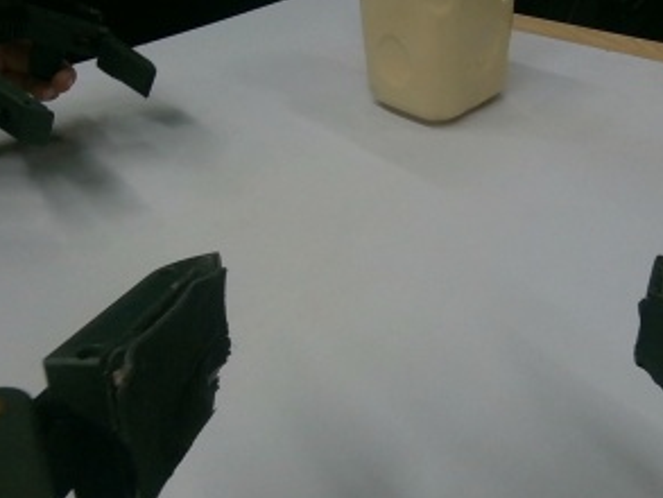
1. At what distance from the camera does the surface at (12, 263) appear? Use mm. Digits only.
284
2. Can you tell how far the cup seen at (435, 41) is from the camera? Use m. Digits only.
0.291
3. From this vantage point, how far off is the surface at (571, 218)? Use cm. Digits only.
24.3
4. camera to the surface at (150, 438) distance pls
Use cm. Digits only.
7.0
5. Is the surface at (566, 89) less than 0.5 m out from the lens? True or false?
True.
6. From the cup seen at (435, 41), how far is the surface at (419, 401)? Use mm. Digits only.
215
